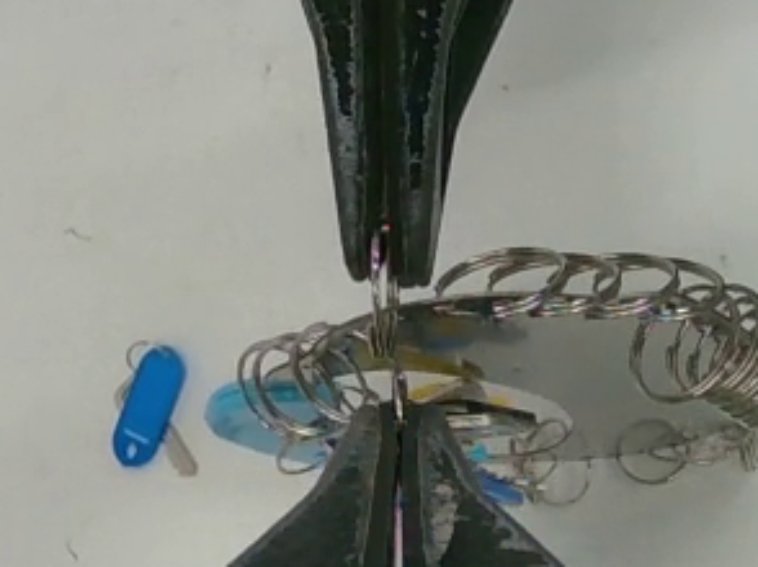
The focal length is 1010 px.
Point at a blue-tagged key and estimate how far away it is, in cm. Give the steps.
Pixel: (155, 385)
Edge pixels: (129, 466), (164, 347)
Size in pixels = √((164 − 129)² + (466 − 347)²) = 124 px
True size ≈ 4.7 cm
Depth = focal length × true size ÷ size in pixels = 1010 × 4.7 ÷ 124 = 38.3 cm
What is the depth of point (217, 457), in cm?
37.5
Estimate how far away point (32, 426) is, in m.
0.416
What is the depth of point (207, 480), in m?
0.373
